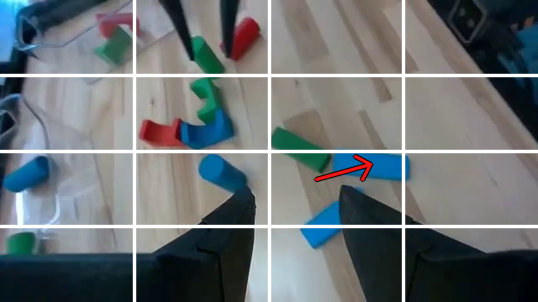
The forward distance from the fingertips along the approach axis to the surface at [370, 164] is seventeen centimetres.
